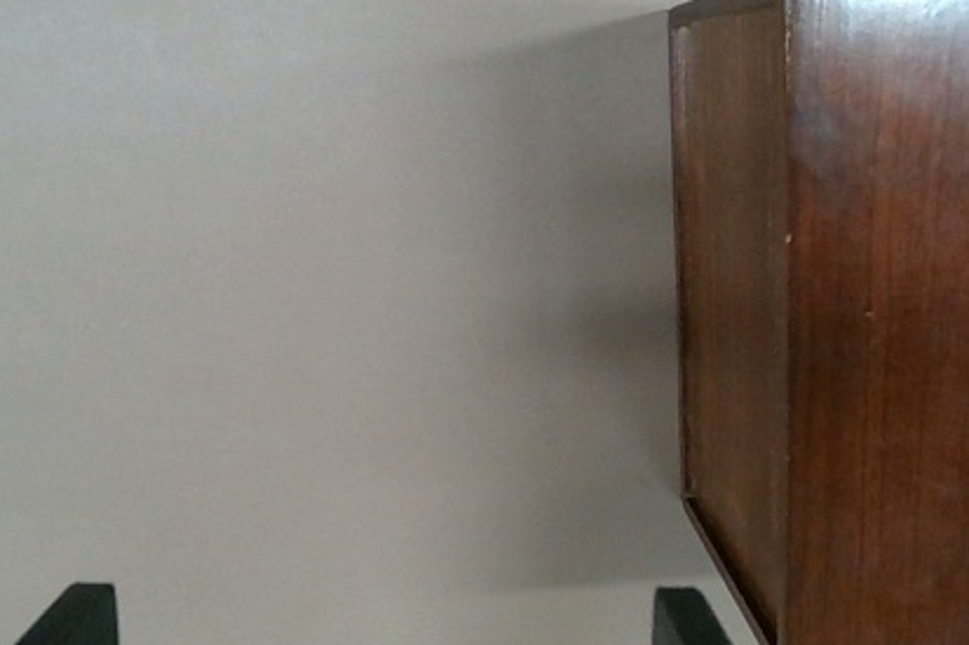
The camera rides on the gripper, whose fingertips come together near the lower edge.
Fingertips to the wooden box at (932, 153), what's the distance? Spell it out.
Thirty-four centimetres.
